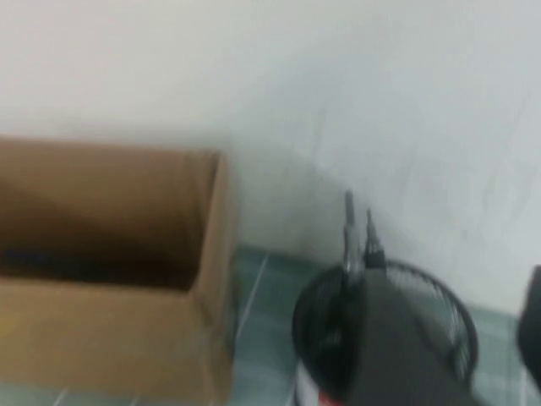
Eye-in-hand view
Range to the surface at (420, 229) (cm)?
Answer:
47.9 cm
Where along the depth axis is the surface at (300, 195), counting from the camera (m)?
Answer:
0.489 m
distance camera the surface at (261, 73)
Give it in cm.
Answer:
41.6 cm
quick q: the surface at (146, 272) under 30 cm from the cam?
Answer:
No
